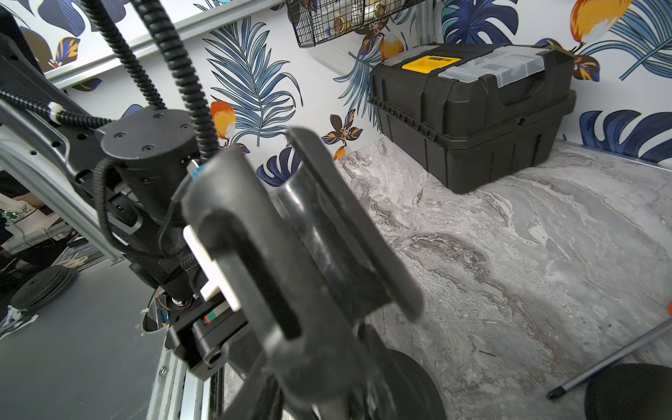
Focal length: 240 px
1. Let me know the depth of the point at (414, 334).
Approximately 11.5 inches.
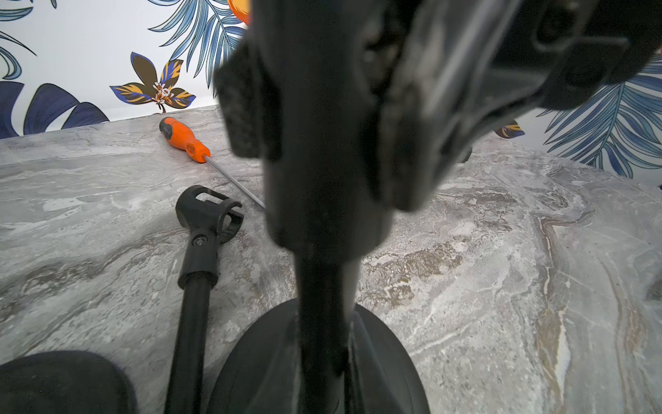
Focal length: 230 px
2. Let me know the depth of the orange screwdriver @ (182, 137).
Approximately 12.1 inches.
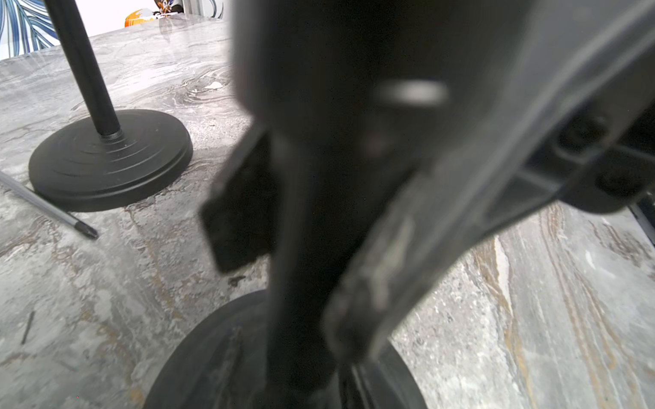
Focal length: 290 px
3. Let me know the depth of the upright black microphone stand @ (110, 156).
Approximately 7.4 inches.
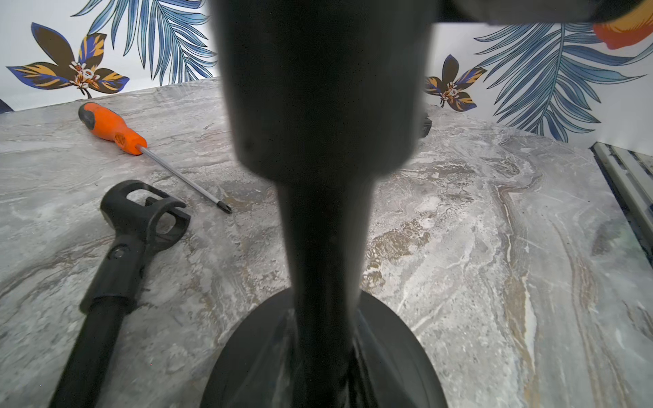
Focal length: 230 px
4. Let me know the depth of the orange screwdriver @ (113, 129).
Approximately 10.1 inches.
